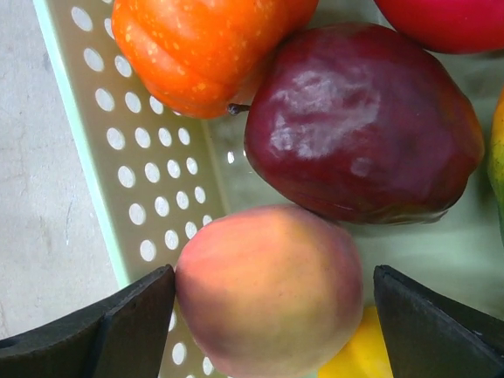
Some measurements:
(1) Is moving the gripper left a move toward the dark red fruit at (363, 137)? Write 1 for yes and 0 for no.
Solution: 0
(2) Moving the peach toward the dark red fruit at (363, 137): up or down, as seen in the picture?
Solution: up
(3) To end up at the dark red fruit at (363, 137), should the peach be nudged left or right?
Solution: right
